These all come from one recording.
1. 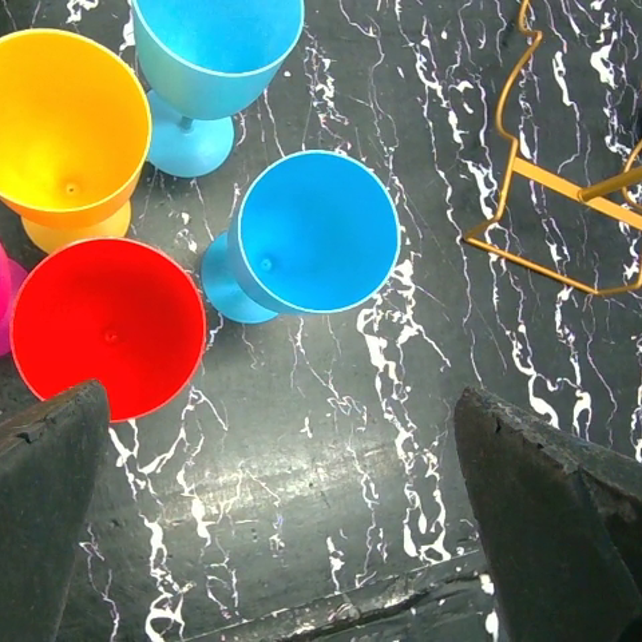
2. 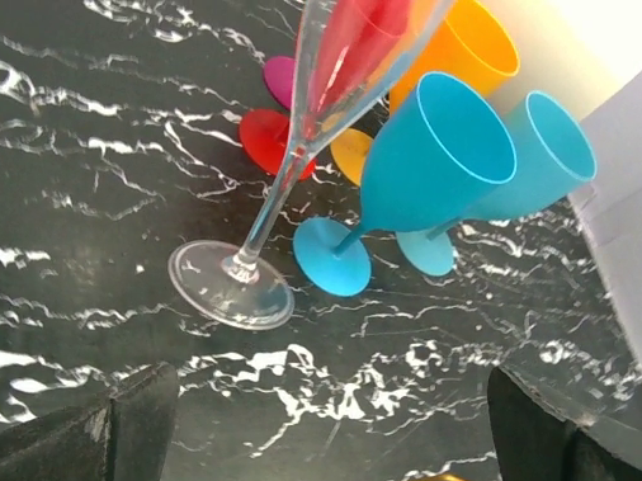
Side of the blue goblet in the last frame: right.
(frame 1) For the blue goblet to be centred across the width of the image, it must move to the right.
